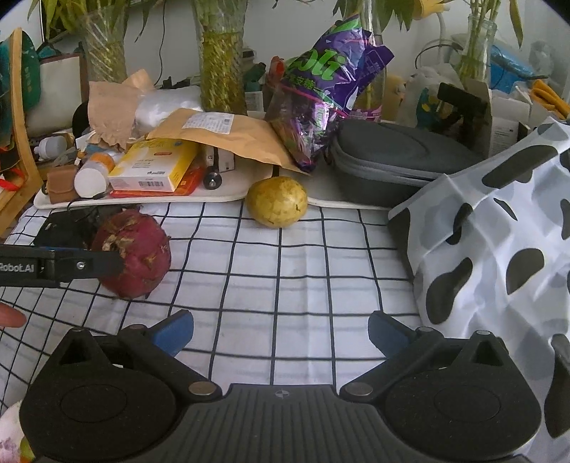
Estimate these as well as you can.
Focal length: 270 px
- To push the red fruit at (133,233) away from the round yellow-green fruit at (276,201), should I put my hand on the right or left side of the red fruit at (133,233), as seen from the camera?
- Right
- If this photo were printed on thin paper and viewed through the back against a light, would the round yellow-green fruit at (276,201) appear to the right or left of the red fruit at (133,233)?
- Left
